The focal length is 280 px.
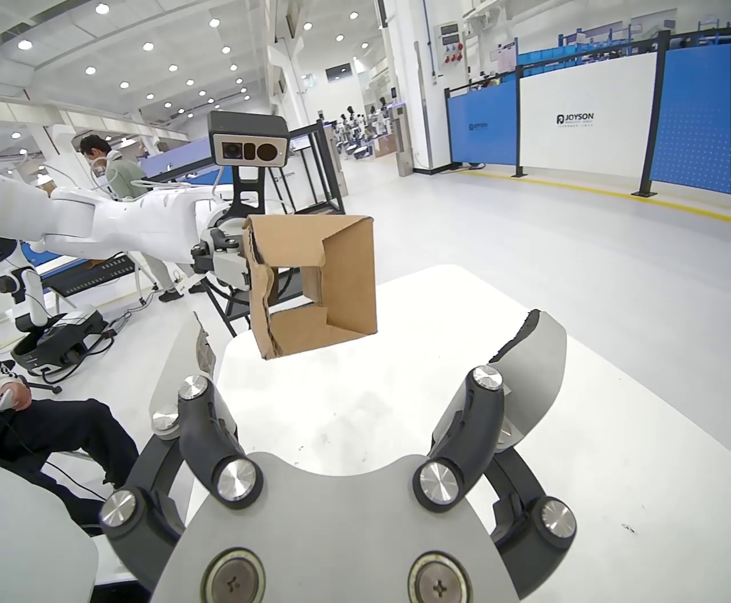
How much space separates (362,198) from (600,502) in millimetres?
4221

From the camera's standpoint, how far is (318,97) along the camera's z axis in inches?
197.61

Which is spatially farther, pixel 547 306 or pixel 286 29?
pixel 286 29

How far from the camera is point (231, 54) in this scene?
4637 millimetres

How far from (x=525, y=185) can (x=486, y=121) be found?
1.041 meters

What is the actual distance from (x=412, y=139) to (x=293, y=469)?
15.880 feet

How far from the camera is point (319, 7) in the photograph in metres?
4.264

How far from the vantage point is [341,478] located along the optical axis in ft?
0.198

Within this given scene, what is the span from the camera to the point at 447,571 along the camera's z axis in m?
0.048

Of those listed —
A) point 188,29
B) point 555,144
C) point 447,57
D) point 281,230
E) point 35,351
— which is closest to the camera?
point 281,230

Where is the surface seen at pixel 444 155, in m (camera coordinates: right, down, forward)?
(1.468, -2.156, 3.931)

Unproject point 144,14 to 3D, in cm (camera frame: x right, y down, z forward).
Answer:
(-262.6, -385.3, 331.4)

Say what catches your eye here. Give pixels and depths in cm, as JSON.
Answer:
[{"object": "carton", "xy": [318, 284], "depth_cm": 17.8}]

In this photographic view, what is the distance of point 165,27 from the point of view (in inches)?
144.39

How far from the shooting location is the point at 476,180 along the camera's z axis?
3.521 m

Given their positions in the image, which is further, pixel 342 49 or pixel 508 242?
pixel 342 49

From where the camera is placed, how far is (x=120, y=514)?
0.063 metres

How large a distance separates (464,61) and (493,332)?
171.14 inches
